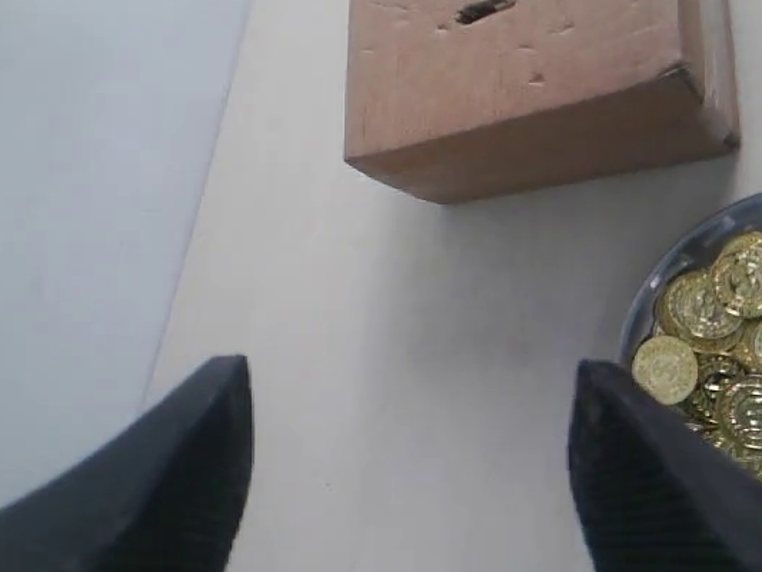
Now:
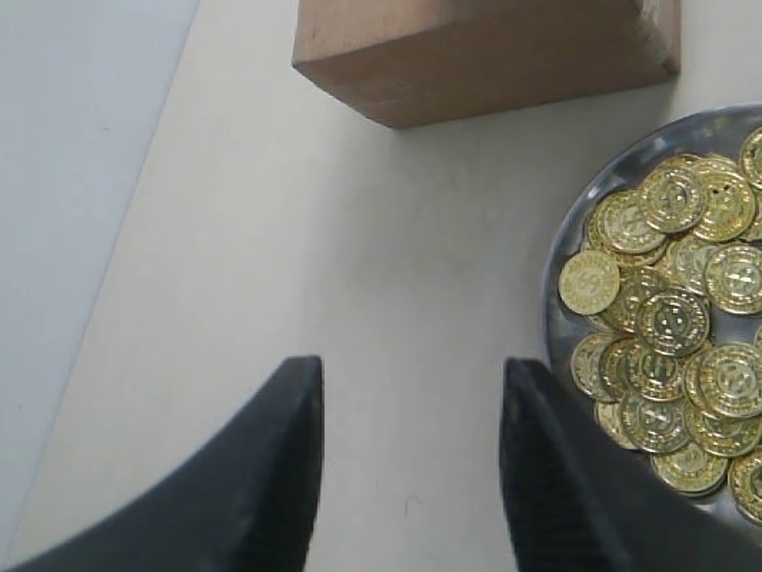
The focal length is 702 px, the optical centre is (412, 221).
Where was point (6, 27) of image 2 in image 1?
[55, 123]
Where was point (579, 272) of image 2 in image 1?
[653, 359]
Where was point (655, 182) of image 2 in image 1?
[727, 264]
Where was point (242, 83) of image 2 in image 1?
[285, 158]
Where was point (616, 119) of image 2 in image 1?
[677, 194]
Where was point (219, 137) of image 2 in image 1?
[266, 213]
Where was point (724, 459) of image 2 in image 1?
out of view
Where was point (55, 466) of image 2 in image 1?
hidden
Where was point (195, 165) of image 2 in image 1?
[243, 240]
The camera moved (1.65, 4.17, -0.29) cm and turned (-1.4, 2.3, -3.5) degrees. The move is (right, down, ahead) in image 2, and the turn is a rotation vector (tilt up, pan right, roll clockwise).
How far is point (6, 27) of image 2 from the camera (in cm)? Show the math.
In image 1: (55, 123)
Lens distortion: small
Corrected for the turn = (55, 123) rotated by (1.4, -2.3, 3.5) degrees = (25, 80)
Disparity in y = 80 − 27 = 53 px
Pixels from centre = 80 − 221 = -141 px
Depth = (focal length × move down − pixels from centre × move ahead) ÷ disparity = (702 × 4.17 − (-141) × (-0.29)) ÷ 53 = (2927.34 − 40.89) ÷ 53 = 2886.45 ÷ 53 = 54.5 cm
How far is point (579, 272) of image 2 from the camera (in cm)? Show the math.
In image 1: (653, 359)
Lens distortion: small
Corrected for the turn = (653, 359) rotated by (1.4, -2.3, 3.5) degrees = (613, 353)
Disparity in y = 353 − 272 = 81 px
Pixels from centre = 353 − 221 = 132 px
Depth = (focal length × move down − pixels from centre × move ahead) ÷ disparity = (702 × 4.17 − 132 × (-0.29)) ÷ 81 = (2927.34 − (-38.28)) ÷ 81 = 2965.62 ÷ 81 = 36.6 cm
